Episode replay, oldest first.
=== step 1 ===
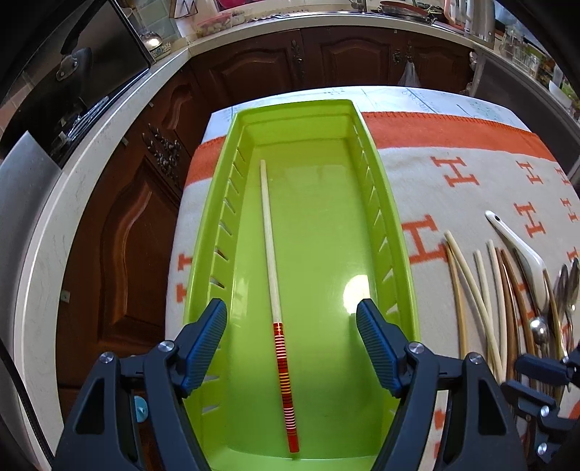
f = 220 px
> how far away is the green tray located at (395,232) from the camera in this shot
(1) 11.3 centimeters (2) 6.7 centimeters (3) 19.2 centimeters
1
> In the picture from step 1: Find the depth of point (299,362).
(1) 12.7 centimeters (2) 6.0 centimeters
1
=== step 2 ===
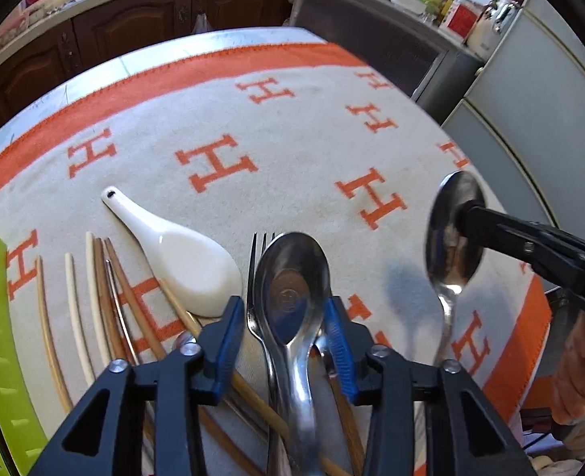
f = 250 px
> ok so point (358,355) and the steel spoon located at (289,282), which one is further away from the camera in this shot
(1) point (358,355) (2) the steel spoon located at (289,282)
2
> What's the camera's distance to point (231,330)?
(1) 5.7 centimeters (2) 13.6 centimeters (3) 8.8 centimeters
3
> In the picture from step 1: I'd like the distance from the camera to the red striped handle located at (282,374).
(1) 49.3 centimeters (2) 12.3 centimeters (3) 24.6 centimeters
2
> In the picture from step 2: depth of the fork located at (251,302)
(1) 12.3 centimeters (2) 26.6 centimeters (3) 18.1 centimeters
1
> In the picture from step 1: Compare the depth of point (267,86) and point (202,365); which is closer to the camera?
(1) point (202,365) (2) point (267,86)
1
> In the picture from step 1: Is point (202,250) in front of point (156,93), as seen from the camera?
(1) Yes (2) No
1
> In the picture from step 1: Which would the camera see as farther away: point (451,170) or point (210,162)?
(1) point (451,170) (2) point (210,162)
2
